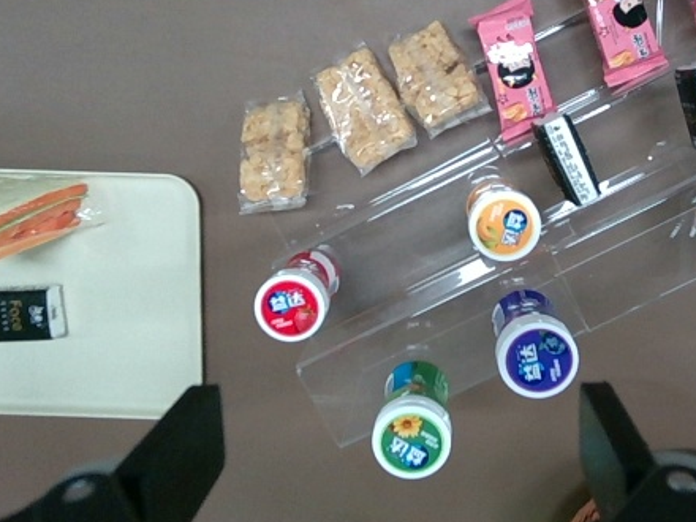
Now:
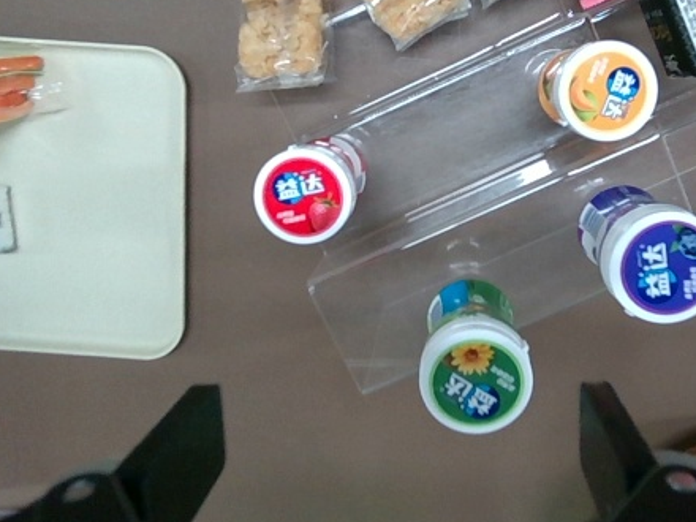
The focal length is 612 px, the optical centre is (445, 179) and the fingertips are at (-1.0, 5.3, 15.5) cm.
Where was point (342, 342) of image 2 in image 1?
[323, 408]
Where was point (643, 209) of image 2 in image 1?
[520, 320]
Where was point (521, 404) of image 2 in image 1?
[442, 457]
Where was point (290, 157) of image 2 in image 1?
[279, 280]
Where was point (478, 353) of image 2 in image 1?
[411, 423]
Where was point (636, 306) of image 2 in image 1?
[518, 387]
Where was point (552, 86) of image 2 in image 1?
[468, 219]
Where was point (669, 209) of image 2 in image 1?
[537, 319]
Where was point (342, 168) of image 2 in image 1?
[317, 285]
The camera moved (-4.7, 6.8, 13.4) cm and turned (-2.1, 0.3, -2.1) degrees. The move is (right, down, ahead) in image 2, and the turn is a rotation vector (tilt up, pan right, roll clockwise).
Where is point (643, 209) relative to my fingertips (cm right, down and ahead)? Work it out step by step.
Match in image 1: (520, 320)
Lens distortion: small
With the camera's turn undone = (520, 320) rotated by (2.1, -0.3, 2.1) degrees = (511, 299)
Disparity in x = 511 − 643 = -132 px
Pixels from centre = 511 − 445 = 66 px
Depth = (focal length × move right − pixels from centre × move ahead) ÷ disparity = (612 × (-4.7) − 66 × 13.4) ÷ (-132) = (-2876.4 − 884.4) ÷ (-132) = -3760.8 ÷ (-132) = 28.5 cm
Right of the camera = (x − centre x) × depth ÷ focal length = (643 − 445) × 28.5 ÷ 612 = 9.2 cm
Down from the camera = (y − centre y) × depth ÷ focal length = (209 − 179) × 28.5 ÷ 612 = 1.4 cm
From the fingertips = (right, down, depth) − fingertips = (9.2, 1.4, 28.5) − (-1.0, 5.3, 15.5) = (10.2, -3.9, 13.0) cm
Would the fingertips close on that exact spot? no
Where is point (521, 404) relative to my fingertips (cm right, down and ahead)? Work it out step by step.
Match in image 1: (442, 457)
Lens distortion: small
With the camera's turn undone = (442, 457) rotated by (2.1, -0.3, 2.1) degrees = (429, 430)
Disparity in x = 429 − 521 = -92 px
Pixels from centre = 429 − 445 = -16 px
Depth = (focal length × move right − pixels from centre × move ahead) ÷ disparity = (612 × (-4.7) − (-16) × 13.4) ÷ (-92) = (-2876.4 − (-214.4)) ÷ (-92) = -2662 ÷ (-92) = 28.9 cm
Right of the camera = (x − centre x) × depth ÷ focal length = (521 − 445) × 28.9 ÷ 612 = 3.6 cm
Down from the camera = (y − centre y) × depth ÷ focal length = (404 − 179) × 28.9 ÷ 612 = 10.6 cm
From the fingertips = (right, down, depth) − fingertips = (3.6, 10.6, 28.9) − (-1.0, 5.3, 15.5) = (4.6, 5.3, 13.4) cm
Would the fingertips close on that exact spot? no
